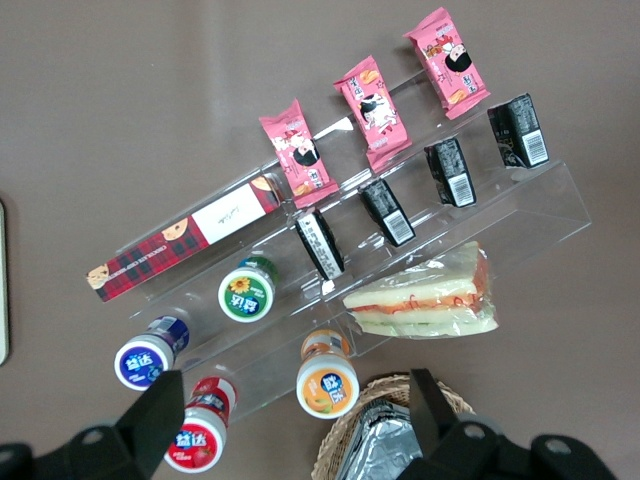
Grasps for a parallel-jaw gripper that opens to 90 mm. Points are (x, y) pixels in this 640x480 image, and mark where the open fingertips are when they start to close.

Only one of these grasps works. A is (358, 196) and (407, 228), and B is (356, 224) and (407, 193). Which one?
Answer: B

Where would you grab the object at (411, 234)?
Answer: [[364, 223], [403, 199]]

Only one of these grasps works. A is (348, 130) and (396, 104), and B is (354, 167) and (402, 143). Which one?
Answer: A

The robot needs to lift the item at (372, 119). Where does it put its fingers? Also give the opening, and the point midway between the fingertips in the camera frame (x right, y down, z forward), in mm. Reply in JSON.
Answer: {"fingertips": [[347, 128], [395, 103]], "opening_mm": 69, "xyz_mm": [60, -159, 490]}

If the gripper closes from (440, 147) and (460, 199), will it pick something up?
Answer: No

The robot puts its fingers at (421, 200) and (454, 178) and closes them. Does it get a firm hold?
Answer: No

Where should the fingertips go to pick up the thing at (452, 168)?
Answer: [[440, 134], [460, 212]]

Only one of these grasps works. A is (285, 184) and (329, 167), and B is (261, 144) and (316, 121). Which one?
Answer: B

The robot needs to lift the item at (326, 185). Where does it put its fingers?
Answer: [[270, 151], [314, 130]]

